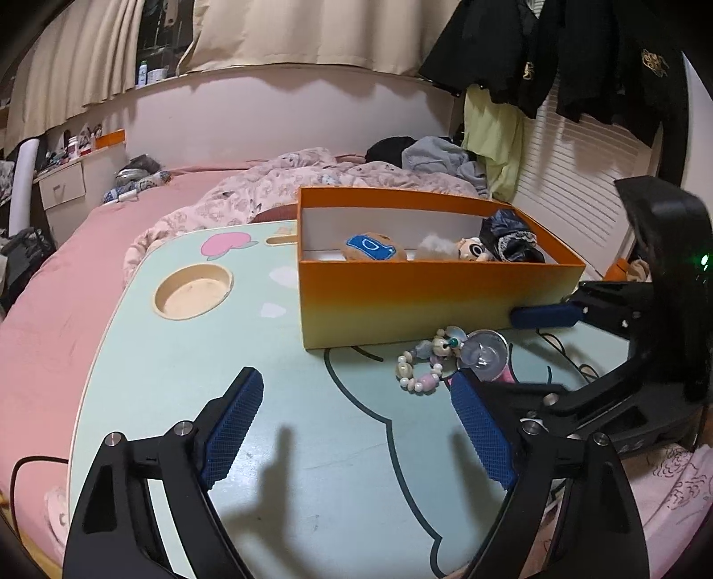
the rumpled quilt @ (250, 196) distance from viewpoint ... 65 cm
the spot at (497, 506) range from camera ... 10 cm
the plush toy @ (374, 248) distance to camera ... 22 cm
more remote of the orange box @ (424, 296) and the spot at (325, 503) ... the orange box @ (424, 296)
